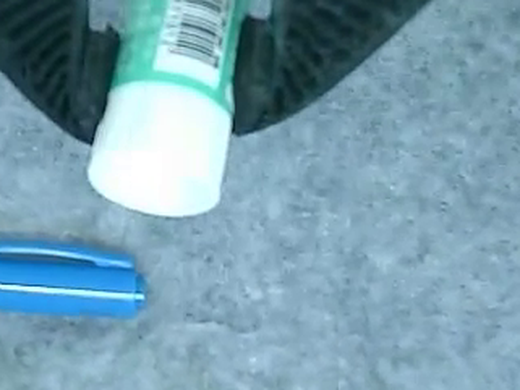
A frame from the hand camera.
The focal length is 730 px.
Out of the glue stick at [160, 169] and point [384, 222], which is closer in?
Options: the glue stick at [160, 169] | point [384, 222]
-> the glue stick at [160, 169]
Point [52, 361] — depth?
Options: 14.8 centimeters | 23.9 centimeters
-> 14.8 centimeters
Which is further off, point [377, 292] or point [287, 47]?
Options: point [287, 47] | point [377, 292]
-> point [377, 292]
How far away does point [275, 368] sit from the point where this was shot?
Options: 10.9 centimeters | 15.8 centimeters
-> 15.8 centimeters
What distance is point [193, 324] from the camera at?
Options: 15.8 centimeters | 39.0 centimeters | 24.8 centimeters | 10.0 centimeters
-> 15.8 centimeters
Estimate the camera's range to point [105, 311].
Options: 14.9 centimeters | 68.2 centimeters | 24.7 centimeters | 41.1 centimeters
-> 14.9 centimeters
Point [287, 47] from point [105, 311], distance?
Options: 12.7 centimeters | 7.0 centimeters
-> 7.0 centimeters
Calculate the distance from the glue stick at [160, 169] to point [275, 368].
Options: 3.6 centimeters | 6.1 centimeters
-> 6.1 centimeters
